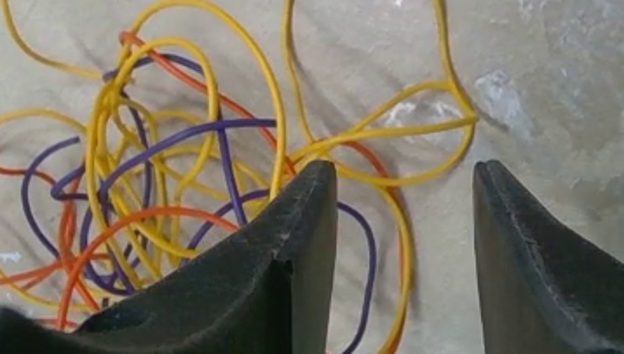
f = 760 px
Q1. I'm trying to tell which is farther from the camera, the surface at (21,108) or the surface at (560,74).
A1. the surface at (21,108)

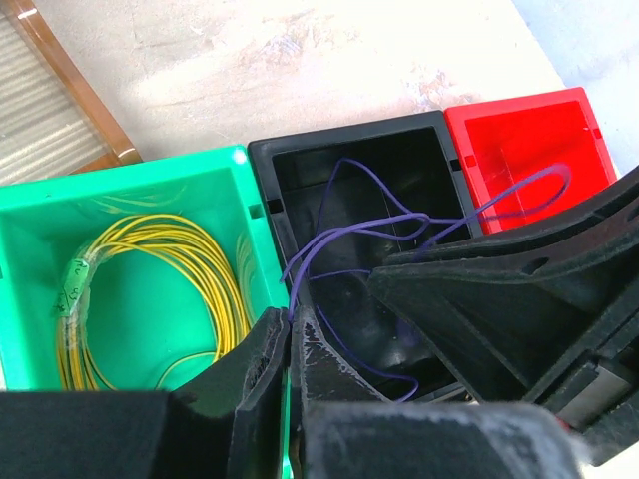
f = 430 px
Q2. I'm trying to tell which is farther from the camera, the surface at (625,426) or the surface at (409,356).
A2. the surface at (409,356)

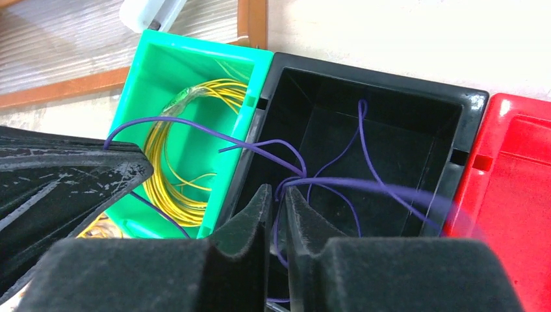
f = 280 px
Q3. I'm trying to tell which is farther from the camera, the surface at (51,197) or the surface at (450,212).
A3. the surface at (450,212)

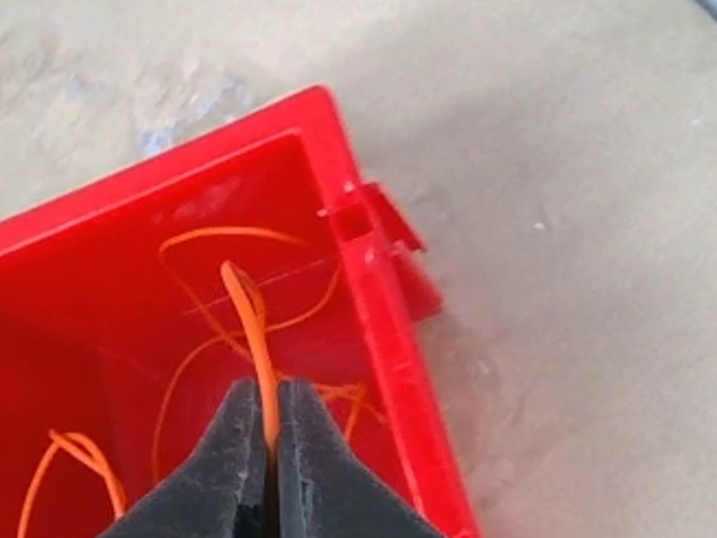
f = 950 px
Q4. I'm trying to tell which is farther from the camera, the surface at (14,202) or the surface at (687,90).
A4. the surface at (14,202)

